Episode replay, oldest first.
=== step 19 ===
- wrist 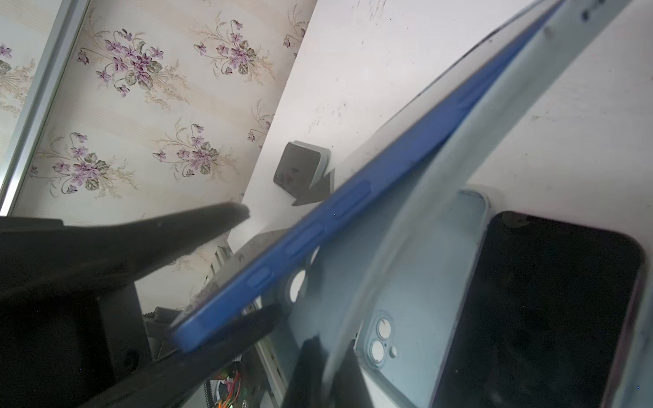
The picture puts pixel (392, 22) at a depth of 14.5in.
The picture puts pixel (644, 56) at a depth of 6.1in.
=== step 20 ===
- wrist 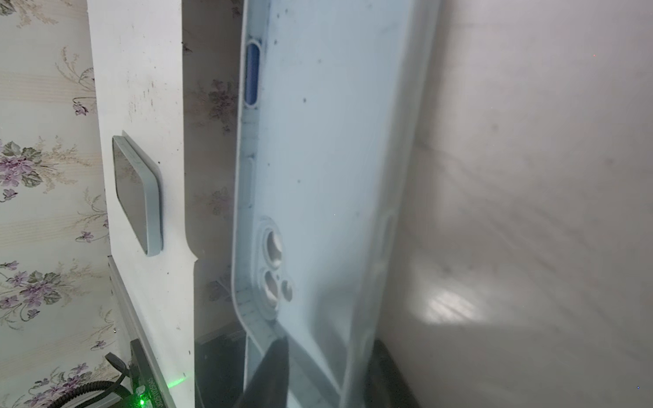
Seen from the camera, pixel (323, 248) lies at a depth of 3.8in.
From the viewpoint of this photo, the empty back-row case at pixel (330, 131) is 3.5in away.
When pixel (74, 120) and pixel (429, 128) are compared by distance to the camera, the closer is pixel (429, 128).
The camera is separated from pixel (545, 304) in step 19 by 6.3in.
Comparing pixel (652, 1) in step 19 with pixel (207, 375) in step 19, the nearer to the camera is pixel (207, 375) in step 19.
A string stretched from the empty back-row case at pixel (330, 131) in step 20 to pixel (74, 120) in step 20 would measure 22.8in.
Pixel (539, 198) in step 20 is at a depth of 2.4in.
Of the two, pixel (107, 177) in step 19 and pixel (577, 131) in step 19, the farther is pixel (107, 177) in step 19.
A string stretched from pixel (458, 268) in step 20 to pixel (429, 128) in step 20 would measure 1.3in.
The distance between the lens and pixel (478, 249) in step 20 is 2.8in.
